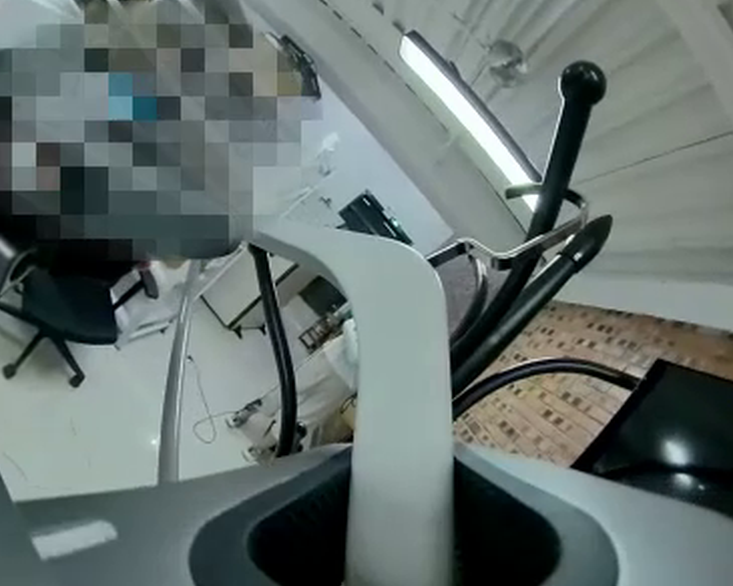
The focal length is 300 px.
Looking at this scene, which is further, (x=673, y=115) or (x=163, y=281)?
(x=163, y=281)

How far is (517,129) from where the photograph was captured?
158.3 cm

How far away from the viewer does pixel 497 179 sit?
81.04 inches

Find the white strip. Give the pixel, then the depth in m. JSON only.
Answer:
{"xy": [388, 398], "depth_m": 0.089}

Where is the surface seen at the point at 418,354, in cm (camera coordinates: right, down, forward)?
(1.7, 2.0, 9.8)

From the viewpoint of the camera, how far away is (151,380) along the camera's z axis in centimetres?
179.6

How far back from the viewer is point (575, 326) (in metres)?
1.404

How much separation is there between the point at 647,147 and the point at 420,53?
3.635 ft

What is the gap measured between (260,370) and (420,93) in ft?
9.702

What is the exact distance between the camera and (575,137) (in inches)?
4.73

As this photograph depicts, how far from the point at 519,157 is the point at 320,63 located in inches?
76.87

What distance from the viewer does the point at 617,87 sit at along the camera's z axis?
2.820 ft

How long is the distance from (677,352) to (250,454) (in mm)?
2509

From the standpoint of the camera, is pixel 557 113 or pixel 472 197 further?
pixel 472 197

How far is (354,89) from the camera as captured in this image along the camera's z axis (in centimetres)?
216.1

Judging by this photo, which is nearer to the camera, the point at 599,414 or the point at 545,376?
the point at 599,414

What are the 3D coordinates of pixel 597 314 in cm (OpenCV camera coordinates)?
(121.0, 11.0, 132.6)

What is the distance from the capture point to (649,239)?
1218 millimetres
